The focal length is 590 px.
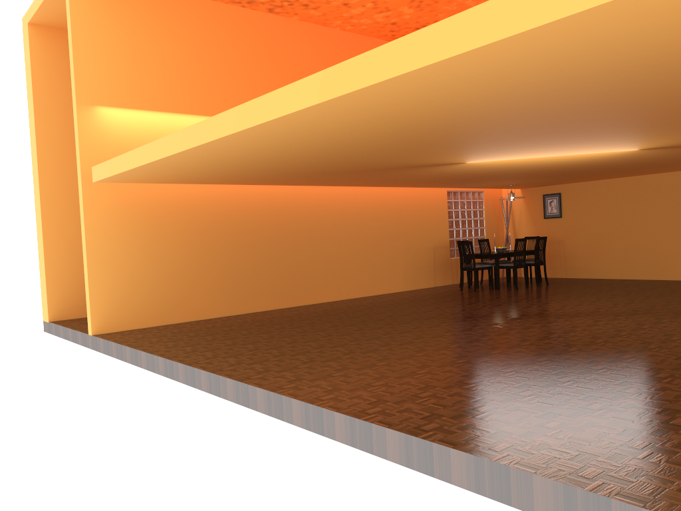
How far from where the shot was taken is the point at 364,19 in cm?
880

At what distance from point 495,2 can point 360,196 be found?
709cm

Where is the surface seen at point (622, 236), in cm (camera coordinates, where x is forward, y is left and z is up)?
(997, -477, 32)

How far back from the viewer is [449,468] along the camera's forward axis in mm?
2664

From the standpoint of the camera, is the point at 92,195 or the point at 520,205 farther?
the point at 520,205

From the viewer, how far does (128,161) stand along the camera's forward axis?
555 cm

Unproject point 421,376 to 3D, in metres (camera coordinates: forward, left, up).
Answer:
(3.99, -0.55, -0.82)

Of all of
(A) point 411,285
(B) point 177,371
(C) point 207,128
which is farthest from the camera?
(A) point 411,285

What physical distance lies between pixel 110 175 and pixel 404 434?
4380 mm

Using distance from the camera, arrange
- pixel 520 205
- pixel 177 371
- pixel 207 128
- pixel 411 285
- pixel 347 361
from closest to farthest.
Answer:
pixel 207 128
pixel 347 361
pixel 177 371
pixel 411 285
pixel 520 205

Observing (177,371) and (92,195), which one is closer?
(177,371)

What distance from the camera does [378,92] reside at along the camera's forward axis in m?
3.08

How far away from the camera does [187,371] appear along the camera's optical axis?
480cm

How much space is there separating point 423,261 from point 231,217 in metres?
3.82

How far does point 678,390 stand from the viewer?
3340 millimetres

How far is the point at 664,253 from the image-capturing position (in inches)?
373

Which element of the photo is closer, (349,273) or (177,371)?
(177,371)

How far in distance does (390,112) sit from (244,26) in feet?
17.4

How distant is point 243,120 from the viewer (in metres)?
3.88

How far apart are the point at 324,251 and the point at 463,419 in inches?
237

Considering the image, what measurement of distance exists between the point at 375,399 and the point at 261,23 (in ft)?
21.1

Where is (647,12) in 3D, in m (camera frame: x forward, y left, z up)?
(2.11, -1.10, 0.87)

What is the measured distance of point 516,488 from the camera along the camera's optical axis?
2392 millimetres
